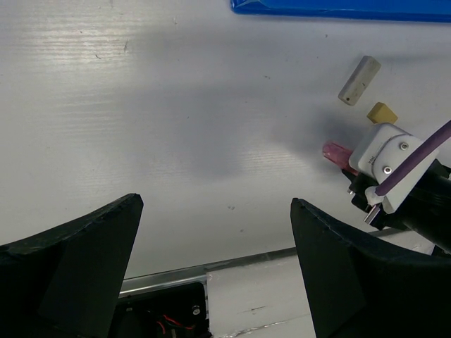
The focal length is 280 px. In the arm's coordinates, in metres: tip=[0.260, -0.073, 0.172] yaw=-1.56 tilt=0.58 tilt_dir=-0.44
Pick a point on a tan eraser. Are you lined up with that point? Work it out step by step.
Tan eraser: pixel (382, 113)
Where the gripper would land: (180, 134)
Gap right in the picture ≈ 0.246 m
Gap up in the picture ≈ 0.014 m
Picture right, in the arm's axes = (cos(yaw), sin(yaw)) = (cos(-1.56), sin(-1.56)) = (0.011, -1.000)
Picture up, in the arm's axes = (-sin(yaw), cos(yaw)) = (1.000, 0.011)
Move = gap right × picture right + gap up × picture up = 0.246 × (0.011, -1.000) + 0.014 × (1.000, 0.011) = (0.017, -0.246) m
Goal = tip + move = (0.260, -0.073) + (0.017, -0.246) = (0.277, -0.319) m
Distance to move = √(0.017² + (-0.246)²) = 0.247 m
Lined up (within 0.02 m)? 0.247 ≥ 0.02, so no
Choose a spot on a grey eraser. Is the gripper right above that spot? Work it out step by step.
Grey eraser: pixel (359, 79)
Where the gripper would land: (180, 134)
Gap right in the picture ≈ 0.205 m
Gap up in the picture ≈ 0.055 m
Picture right, in the arm's axes = (cos(yaw), sin(yaw)) = (cos(-1.56), sin(-1.56)) = (0.011, -1.000)
Picture up, in the arm's axes = (-sin(yaw), cos(yaw)) = (1.000, 0.011)
Move = gap right × picture right + gap up × picture up = 0.205 × (0.011, -1.000) + 0.055 × (1.000, 0.011) = (0.057, -0.204) m
Goal = tip + move = (0.260, -0.073) + (0.057, -0.204) = (0.317, -0.277) m
Distance to move = √(0.057² + (-0.204)²) = 0.212 m
Lined up (within 0.02 m)? 0.212 ≥ 0.02, so no
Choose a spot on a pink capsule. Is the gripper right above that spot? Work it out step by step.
Pink capsule: pixel (337, 153)
Where the gripper would land: (180, 134)
Gap right in the picture ≈ 0.193 m
Gap up in the picture ≈ -0.034 m
Picture right, in the arm's axes = (cos(yaw), sin(yaw)) = (cos(-1.56), sin(-1.56)) = (0.011, -1.000)
Picture up, in the arm's axes = (-sin(yaw), cos(yaw)) = (1.000, 0.011)
Move = gap right × picture right + gap up × picture up = 0.193 × (0.011, -1.000) + (-0.034) × (1.000, 0.011) = (-0.032, -0.193) m
Goal = tip + move = (0.260, -0.073) + (-0.032, -0.193) = (0.228, -0.266) m
Distance to move = √((-0.032)² + (-0.193)²) = 0.196 m
Lined up (within 0.02 m)? 0.196 ≥ 0.02, so no
